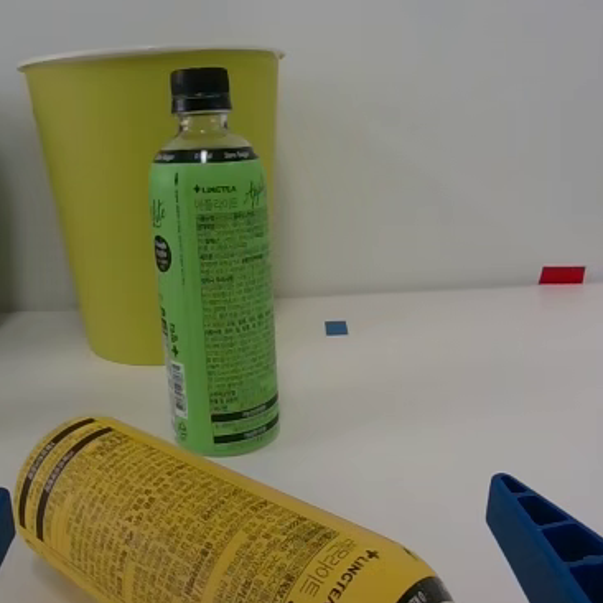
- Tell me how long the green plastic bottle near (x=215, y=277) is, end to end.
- roughly 0.206 m
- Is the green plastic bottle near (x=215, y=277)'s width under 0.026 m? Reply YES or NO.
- NO
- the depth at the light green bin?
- roughly 0.464 m
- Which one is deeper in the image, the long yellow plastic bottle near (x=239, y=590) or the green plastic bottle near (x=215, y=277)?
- the green plastic bottle
